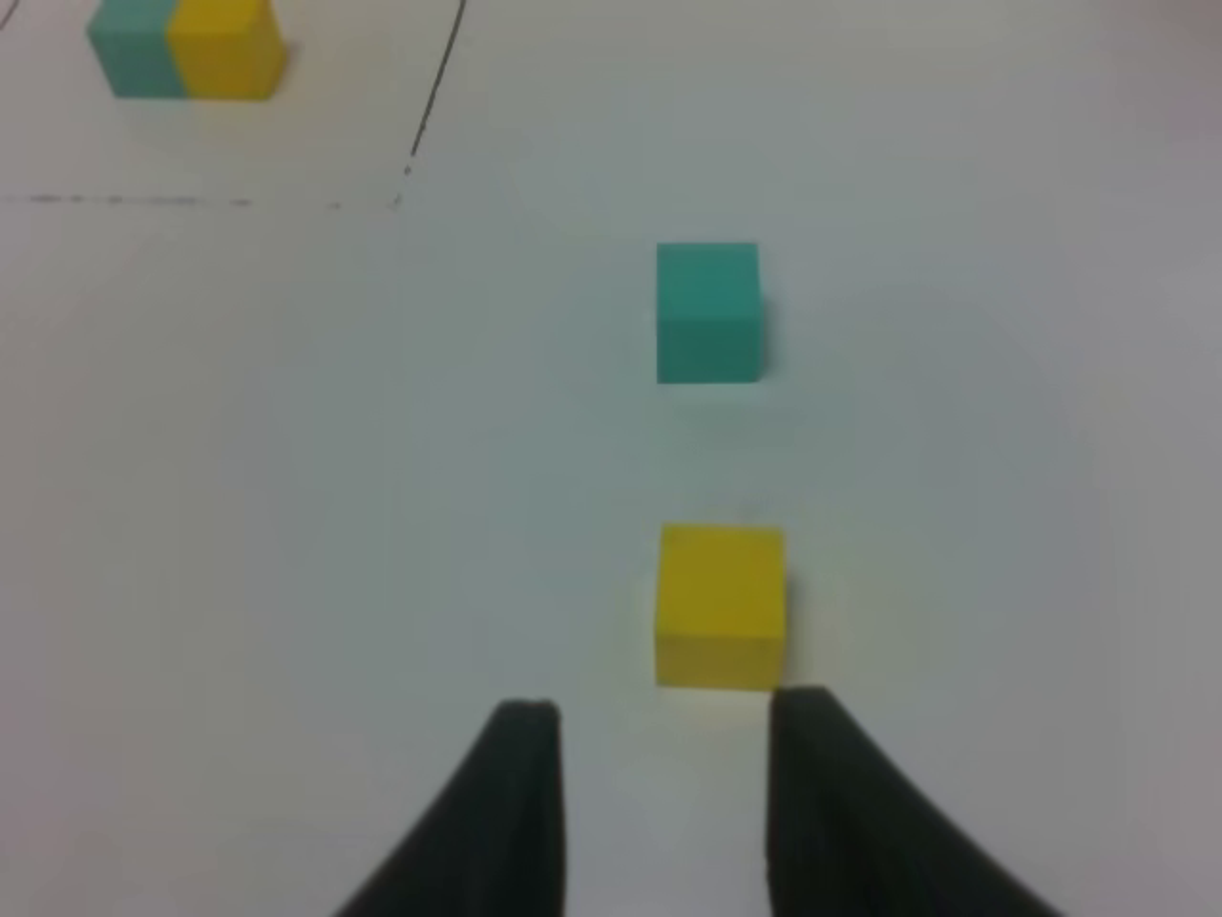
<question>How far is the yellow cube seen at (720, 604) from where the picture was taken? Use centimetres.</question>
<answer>34.2</answer>
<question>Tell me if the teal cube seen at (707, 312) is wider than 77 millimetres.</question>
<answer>Nope.</answer>
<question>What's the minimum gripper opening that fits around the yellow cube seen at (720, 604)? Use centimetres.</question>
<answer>3.9</answer>
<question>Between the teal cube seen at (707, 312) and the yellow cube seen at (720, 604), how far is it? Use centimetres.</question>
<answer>11.9</answer>
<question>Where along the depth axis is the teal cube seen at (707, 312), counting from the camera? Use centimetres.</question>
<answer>41.2</answer>
